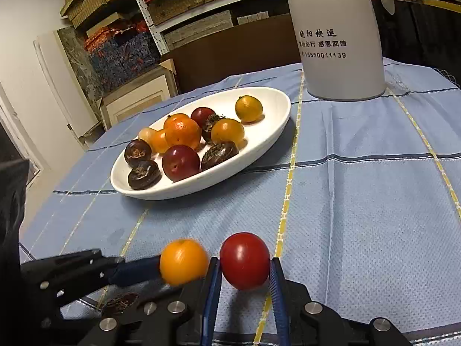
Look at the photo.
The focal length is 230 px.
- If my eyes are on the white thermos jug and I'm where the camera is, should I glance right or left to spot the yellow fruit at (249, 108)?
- Left
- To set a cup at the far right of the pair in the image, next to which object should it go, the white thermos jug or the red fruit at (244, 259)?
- The white thermos jug
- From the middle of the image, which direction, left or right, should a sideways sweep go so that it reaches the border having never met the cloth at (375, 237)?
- Left
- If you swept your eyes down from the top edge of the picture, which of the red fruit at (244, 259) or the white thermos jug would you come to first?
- The white thermos jug
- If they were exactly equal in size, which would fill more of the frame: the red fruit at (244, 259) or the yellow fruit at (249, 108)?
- The red fruit
